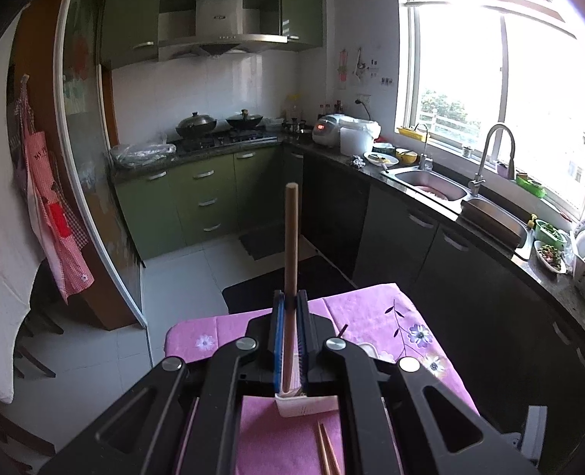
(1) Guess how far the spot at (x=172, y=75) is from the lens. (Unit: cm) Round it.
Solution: 142 centimetres
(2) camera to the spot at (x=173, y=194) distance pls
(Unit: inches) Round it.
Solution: 59 inches
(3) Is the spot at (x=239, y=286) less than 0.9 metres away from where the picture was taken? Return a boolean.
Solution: false
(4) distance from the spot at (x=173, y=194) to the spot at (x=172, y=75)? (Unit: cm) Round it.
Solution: 106 centimetres
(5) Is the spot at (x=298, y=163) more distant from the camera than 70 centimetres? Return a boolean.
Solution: true
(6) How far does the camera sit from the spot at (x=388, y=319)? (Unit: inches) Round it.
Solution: 20 inches
